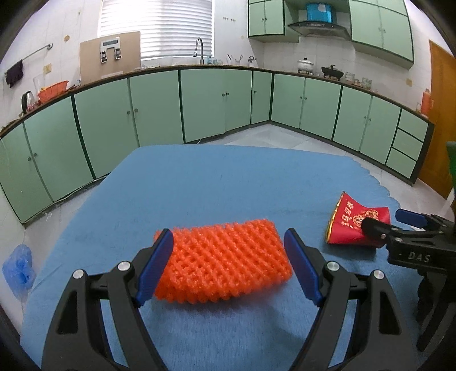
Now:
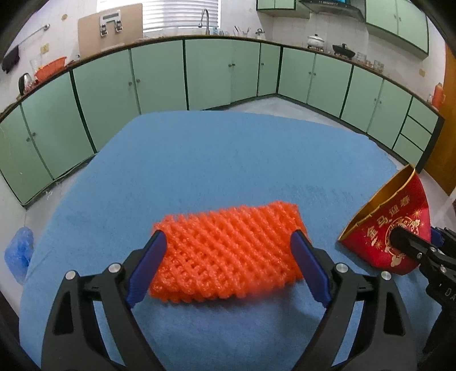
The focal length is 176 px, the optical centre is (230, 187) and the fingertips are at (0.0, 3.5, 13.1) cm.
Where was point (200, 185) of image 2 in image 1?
[192, 209]
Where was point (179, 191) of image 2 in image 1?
[174, 214]
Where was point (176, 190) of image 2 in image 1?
[172, 213]
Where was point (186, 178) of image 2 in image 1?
[180, 203]
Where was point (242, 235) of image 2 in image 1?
[226, 245]
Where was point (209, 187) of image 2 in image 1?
[200, 210]
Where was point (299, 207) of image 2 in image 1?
[275, 224]
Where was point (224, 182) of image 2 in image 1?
[212, 206]
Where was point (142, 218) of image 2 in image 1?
[142, 236]
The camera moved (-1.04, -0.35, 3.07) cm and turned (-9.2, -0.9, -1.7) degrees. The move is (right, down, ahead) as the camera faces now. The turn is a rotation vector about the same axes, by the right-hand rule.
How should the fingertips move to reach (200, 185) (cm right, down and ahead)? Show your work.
In image 1: (192, 209)
Lens distortion: small
Without the rotation = (192, 209) rotated by (9.2, 0.9, 1.7) degrees = (195, 180)
Shift in x = 195 − 200 = -5 px, too small to triangulate
Estimated depth ≈ 19.1 cm
Right of the camera = (x − centre x) × depth / focal length = (200 − 230) × 19.1 / 176 = -3.3 cm
Down from the camera = (y − centre y) × depth / focal length = (185 − 187) × 19.1 / 176 = -0.2 cm
Offset = (right, down, depth) − fingertips = (-3.3, -0.2, 19.1) − (0.0, 3.5, 13.1) = (-3.3, -3.7, 6.0) cm
Would the fingertips close on that exact spot? no
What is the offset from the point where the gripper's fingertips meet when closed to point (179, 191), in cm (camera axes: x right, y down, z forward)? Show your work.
In image 1: (174, 214)
Lens distortion: small
Without the rotation = (174, 214) rotated by (9.2, 0.9, 1.7) degrees = (177, 184)
Shift in y = 184 − 191 = -7 px, too small to triangulate
Estimated depth ≈ 18.5 cm
Right of the camera = (x − centre x) × depth / focal length = (179 − 230) × 18.5 / 176 = -5.4 cm
Down from the camera = (y − centre y) × depth / focal length = (191 − 187) × 18.5 / 176 = 0.4 cm
Offset = (right, down, depth) − fingertips = (-5.4, 0.4, 18.5) − (0.0, 3.5, 13.1) = (-5.4, -3.1, 5.4) cm
Would the fingertips close on that exact spot? no
